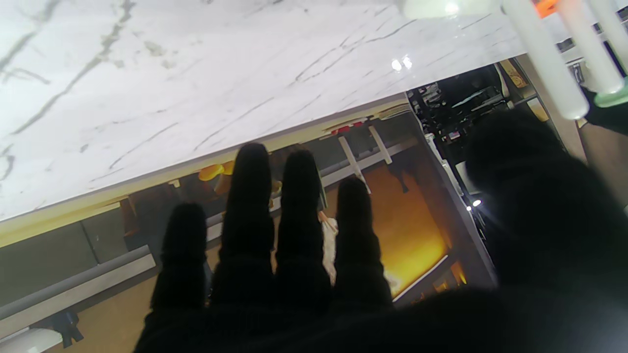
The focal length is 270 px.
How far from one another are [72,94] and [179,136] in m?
0.111

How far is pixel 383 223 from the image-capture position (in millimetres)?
758

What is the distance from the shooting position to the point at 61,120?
0.550 feet

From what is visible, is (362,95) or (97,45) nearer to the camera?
(97,45)

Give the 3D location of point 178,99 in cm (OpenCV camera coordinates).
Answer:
(-9.5, -5.9, 20.1)

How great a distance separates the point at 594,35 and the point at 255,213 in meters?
0.225

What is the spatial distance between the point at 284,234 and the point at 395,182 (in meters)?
0.758

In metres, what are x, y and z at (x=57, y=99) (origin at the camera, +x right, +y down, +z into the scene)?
(-0.141, -0.044, 0.150)

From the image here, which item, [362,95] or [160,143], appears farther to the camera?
[362,95]

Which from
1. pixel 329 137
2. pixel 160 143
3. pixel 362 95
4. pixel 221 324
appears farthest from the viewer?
pixel 329 137

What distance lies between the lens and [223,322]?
75mm

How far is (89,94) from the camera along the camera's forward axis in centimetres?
15.7

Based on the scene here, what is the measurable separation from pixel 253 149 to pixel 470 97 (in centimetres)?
287.8

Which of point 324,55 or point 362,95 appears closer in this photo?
point 324,55

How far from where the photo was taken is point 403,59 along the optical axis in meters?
0.310

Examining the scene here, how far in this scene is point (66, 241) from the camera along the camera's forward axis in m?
0.471

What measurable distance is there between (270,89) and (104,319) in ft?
1.696

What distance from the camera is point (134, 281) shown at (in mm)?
500

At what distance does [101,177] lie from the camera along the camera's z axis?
282mm

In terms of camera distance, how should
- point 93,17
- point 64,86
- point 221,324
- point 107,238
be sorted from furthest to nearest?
point 107,238 → point 64,86 → point 93,17 → point 221,324

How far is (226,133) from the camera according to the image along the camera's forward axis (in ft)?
1.013

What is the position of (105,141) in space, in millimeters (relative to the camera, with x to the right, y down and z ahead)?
(-161, -29, 215)
